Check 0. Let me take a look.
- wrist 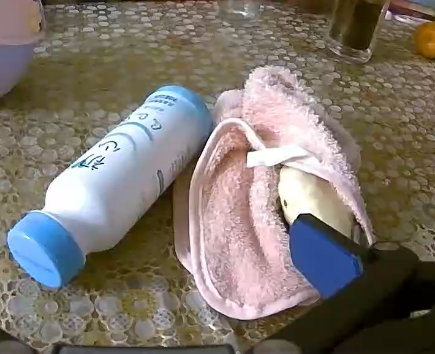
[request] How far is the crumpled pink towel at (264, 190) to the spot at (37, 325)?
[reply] 148 mm
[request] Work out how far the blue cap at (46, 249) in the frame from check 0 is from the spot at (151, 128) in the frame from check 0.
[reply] 102 mm
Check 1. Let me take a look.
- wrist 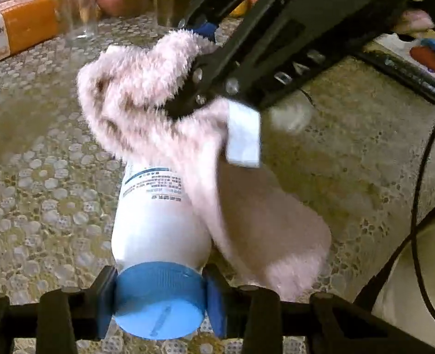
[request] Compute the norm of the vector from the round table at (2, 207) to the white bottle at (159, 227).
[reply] 152 mm
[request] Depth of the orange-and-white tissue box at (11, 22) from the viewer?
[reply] 376 mm
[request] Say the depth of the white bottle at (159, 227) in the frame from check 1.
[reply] 147 mm
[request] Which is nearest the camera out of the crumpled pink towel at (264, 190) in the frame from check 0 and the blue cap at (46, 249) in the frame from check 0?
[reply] the blue cap
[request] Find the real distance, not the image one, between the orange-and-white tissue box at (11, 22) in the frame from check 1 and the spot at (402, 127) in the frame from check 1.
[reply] 523 mm
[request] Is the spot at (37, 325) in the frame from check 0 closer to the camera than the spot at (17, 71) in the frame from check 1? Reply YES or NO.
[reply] YES
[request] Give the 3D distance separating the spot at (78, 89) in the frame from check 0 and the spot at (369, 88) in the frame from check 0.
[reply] 310 mm
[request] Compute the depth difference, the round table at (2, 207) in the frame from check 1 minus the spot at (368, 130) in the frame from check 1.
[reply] -134 mm
